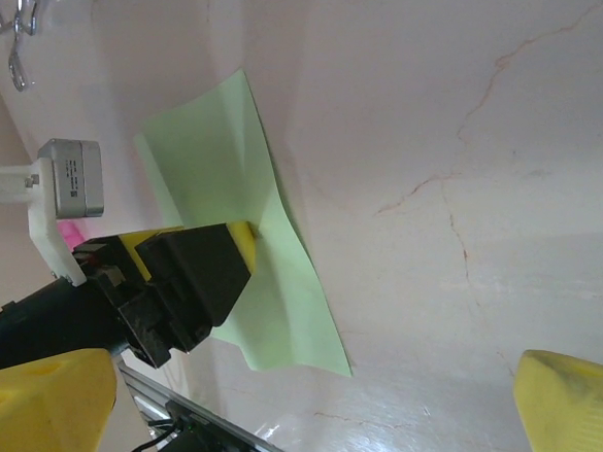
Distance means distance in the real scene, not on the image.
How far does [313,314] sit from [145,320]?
4.01 inches

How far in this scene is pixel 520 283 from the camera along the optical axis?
15.7 centimetres

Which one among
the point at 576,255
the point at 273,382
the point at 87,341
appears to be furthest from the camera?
the point at 273,382

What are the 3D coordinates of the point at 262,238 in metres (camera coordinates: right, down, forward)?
(-0.026, 0.008, 0.269)

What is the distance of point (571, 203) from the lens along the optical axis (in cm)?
13.4

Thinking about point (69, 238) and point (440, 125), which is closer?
point (440, 125)

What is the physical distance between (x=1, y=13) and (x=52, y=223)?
0.425 m

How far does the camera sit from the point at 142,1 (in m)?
0.266

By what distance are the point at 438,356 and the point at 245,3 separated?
0.664ft

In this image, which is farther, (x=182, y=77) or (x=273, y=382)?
(x=273, y=382)

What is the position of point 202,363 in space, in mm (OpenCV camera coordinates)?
(-106, 148, 436)

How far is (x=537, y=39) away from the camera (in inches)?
4.89

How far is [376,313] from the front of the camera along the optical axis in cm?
21.9

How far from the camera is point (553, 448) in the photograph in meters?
0.080

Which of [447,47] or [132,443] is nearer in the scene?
[447,47]

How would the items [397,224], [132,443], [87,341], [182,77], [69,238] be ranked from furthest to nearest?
[132,443] > [69,238] > [182,77] > [87,341] > [397,224]

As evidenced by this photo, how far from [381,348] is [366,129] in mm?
123

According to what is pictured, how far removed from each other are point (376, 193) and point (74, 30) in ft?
1.067

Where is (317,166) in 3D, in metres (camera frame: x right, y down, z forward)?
(0.009, -0.031, 0.210)

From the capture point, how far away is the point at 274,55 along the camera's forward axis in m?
0.203

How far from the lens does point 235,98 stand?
0.774 ft

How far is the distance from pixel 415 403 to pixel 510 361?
70 mm

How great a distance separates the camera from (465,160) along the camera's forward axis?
154 mm
